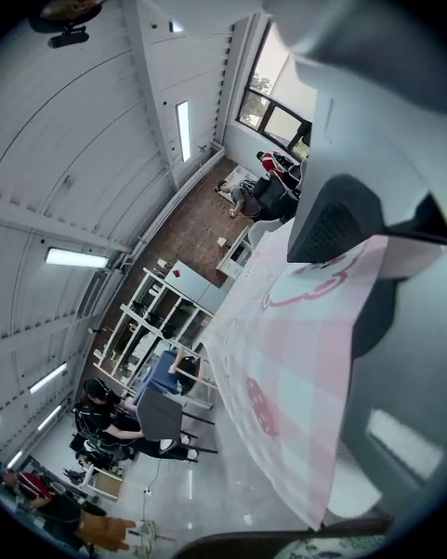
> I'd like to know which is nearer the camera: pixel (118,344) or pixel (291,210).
pixel (291,210)
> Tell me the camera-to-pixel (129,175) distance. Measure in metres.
1.64 m
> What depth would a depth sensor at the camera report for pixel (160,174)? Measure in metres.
2.26 m
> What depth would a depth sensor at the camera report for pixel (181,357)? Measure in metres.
1.30 m
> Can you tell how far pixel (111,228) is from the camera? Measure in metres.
2.10 m
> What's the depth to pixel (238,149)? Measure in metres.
2.91 m
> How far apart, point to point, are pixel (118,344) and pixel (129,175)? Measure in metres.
3.61 m
